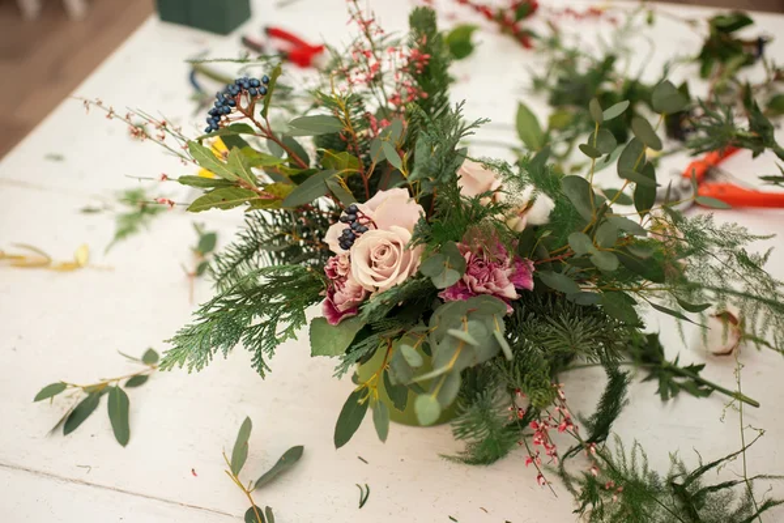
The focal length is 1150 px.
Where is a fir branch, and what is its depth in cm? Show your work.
Position in the image: (248, 318)
Edges: (161, 365), (322, 279)
Apparent span = sqrt((322 - 161)**2 + (365 - 279)**2) = 183 px
Real span ~ 13.8 cm
Depth = focal length * real span / apparent span = 1150 * 13.8 / 183 = 86.7 cm
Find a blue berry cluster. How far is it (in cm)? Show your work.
Position in the image: (233, 97)
Edges: (204, 130), (265, 75)
Apparent span = sqrt((265 - 204)**2 + (130 - 75)**2) = 82 px
Real span ~ 6.0 cm
Depth = focal length * real span / apparent span = 1150 * 6.0 / 82 = 84.1 cm
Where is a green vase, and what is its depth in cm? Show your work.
Position in the image: (412, 396)
Edges: (362, 364), (446, 422)
Apparent span = sqrt((446 - 362)**2 + (422 - 364)**2) = 102 px
Real span ~ 8.6 cm
Depth = focal length * real span / apparent span = 1150 * 8.6 / 102 = 97.0 cm
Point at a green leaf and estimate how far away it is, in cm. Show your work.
Position in the image: (222, 199)
Edges: (188, 205), (256, 194)
Apparent span = sqrt((256 - 188)**2 + (205 - 194)**2) = 69 px
Real span ~ 5.1 cm
Depth = focal length * real span / apparent span = 1150 * 5.1 / 69 = 85.0 cm
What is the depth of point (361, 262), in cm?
82.6
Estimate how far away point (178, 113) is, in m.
1.350
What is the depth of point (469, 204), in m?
0.861
